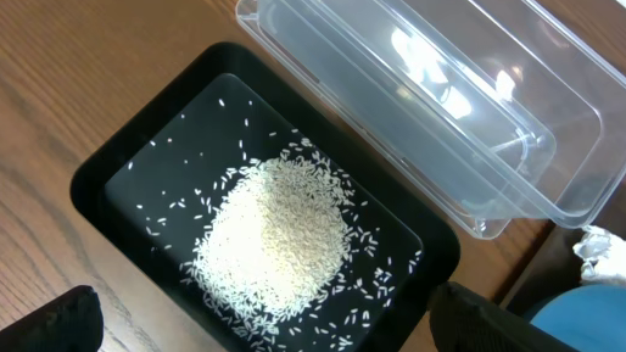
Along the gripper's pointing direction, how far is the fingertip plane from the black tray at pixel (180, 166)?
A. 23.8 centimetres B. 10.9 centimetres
A
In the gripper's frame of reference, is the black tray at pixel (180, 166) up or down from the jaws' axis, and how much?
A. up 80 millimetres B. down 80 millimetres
B
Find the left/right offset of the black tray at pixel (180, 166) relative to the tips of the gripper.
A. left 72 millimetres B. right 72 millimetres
A
